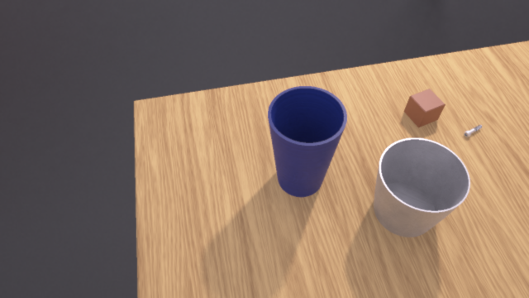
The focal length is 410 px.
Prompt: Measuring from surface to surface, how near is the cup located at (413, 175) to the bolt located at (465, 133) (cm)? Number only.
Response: 11

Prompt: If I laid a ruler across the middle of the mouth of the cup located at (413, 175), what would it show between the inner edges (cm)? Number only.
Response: 8

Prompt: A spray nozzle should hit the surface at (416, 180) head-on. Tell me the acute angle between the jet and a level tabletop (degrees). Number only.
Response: 9

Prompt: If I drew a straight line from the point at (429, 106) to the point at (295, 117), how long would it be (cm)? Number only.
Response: 18

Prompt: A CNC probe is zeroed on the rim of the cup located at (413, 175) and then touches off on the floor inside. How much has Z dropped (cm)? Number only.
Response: 7

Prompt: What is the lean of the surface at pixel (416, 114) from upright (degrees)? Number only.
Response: 0

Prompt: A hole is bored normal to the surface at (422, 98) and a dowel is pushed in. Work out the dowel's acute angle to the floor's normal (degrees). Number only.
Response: 0

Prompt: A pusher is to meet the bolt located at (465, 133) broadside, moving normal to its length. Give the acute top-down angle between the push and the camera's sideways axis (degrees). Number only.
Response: 59

